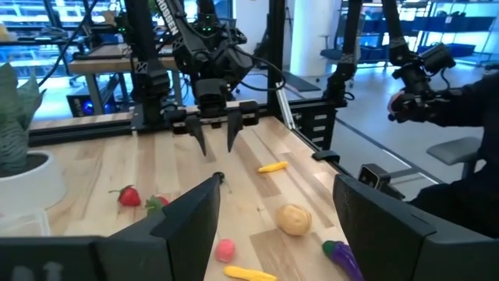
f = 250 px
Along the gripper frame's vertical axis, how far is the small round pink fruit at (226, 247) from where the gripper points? Down: 19.0 cm.
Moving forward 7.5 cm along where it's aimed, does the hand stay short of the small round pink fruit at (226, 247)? Yes.
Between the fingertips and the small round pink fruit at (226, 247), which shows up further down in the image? The small round pink fruit at (226, 247).
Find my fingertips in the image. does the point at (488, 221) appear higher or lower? Lower.
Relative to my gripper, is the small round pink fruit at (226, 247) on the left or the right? Left.
